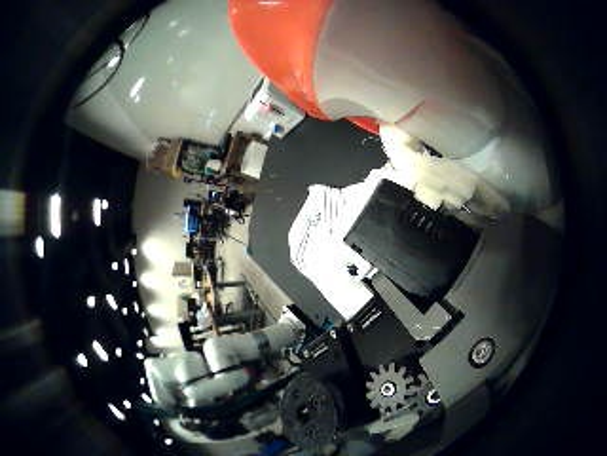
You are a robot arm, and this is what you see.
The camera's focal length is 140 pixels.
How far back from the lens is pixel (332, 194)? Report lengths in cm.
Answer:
28.3
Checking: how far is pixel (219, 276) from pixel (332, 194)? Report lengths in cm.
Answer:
495.7
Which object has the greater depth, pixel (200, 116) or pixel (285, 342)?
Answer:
pixel (200, 116)
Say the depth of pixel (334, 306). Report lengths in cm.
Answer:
27.0
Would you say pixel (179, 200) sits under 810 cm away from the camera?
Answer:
yes
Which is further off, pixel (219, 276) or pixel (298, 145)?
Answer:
pixel (219, 276)
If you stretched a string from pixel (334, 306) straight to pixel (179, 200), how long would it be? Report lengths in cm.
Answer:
621.2
